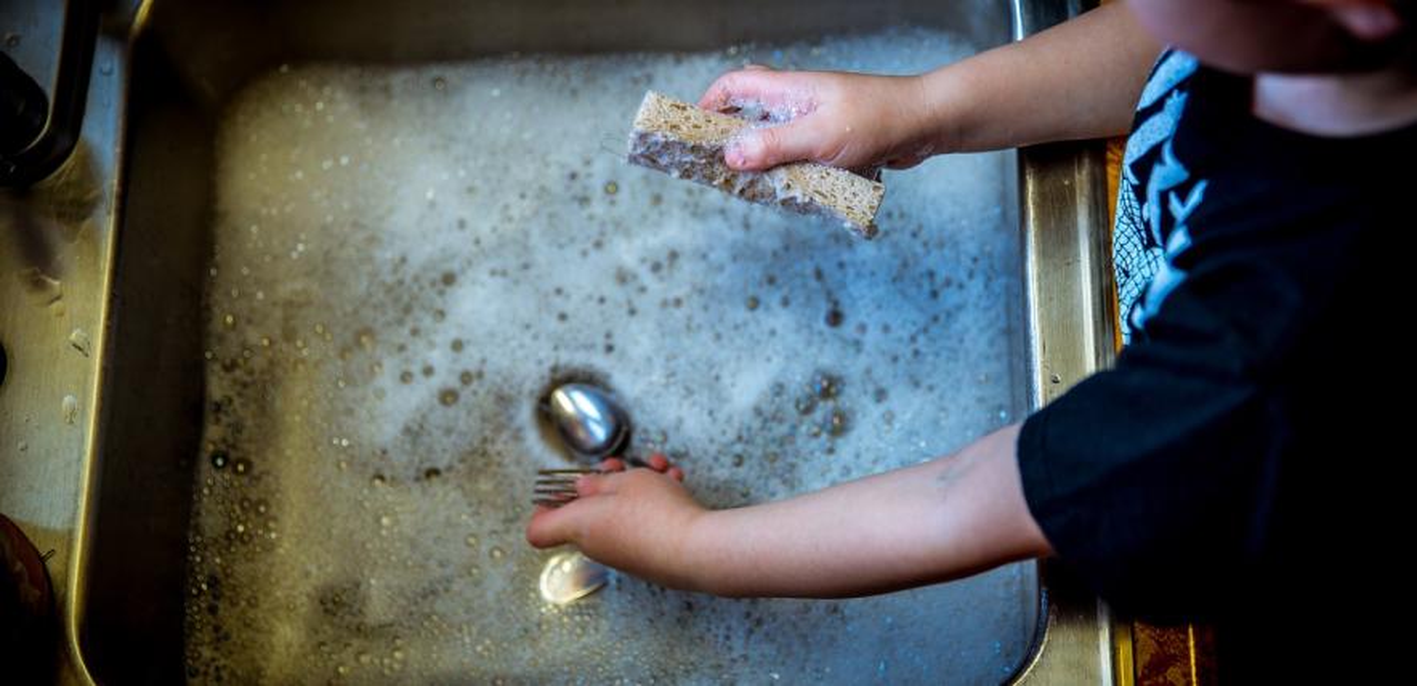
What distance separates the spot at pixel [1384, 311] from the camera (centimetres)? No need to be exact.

41 centimetres

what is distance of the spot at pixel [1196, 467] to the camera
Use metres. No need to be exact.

0.42 metres

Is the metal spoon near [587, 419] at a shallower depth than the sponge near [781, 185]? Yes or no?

no

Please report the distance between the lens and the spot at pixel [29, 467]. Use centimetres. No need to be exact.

60 centimetres

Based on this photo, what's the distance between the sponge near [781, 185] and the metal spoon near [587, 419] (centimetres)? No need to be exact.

19 centimetres

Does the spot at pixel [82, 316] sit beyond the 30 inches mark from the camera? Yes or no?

no

